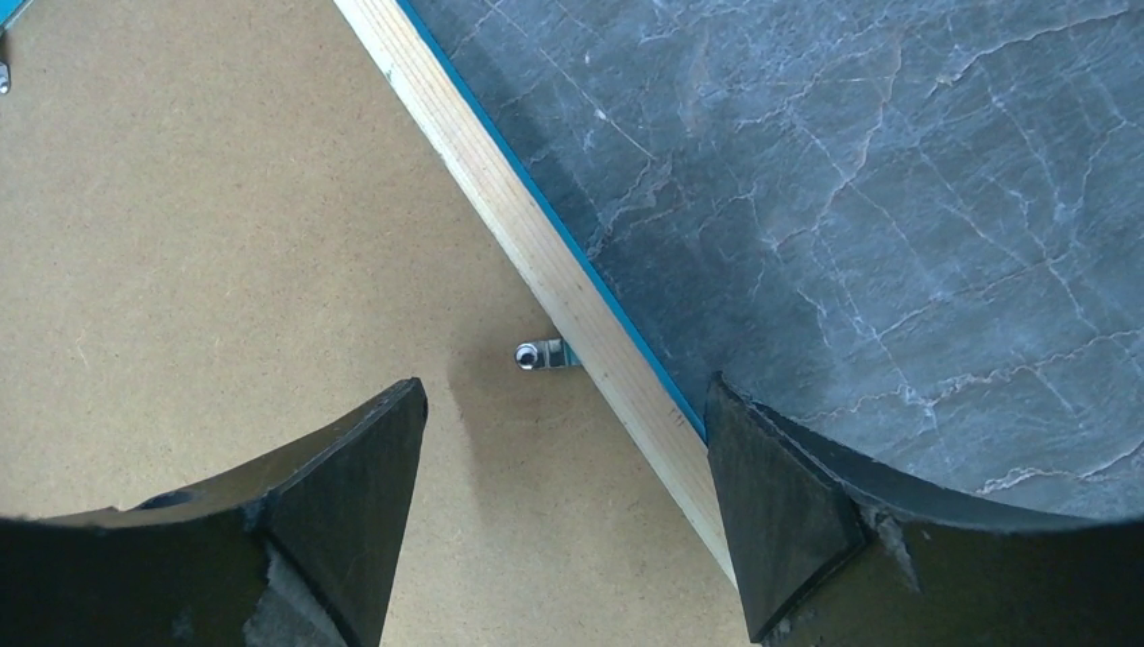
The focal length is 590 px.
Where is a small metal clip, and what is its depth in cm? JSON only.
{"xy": [545, 353], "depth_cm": 16.2}
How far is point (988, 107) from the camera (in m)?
0.146
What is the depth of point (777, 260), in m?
0.157
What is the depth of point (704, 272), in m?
0.161
